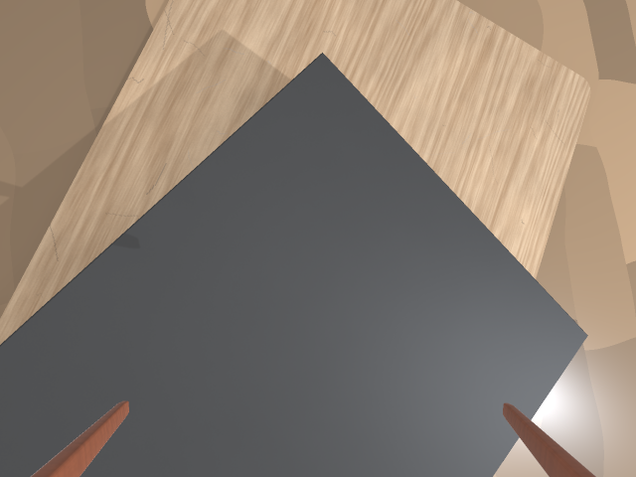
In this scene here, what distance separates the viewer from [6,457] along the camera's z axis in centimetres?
14.4

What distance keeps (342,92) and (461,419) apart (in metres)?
0.18

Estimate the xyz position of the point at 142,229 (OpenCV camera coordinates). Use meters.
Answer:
(-0.078, -0.004, 0.162)

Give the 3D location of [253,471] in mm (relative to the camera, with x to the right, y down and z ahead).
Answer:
(-29, 105, 165)

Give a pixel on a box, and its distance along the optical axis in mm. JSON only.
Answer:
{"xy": [292, 317], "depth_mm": 173}

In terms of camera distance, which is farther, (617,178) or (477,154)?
(617,178)

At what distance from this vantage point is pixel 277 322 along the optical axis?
0.17 meters

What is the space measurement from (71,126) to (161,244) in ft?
0.33

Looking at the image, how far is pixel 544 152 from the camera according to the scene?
0.27 m

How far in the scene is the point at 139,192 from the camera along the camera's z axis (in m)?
0.20

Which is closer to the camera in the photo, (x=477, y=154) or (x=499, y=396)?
(x=499, y=396)

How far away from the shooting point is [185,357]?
162 mm

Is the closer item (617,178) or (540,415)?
(540,415)

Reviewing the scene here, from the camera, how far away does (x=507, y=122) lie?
0.856 ft

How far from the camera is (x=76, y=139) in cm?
20.0

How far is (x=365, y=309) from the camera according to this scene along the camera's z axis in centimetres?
18.2

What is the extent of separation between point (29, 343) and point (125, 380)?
41 mm

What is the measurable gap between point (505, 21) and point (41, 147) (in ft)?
1.04
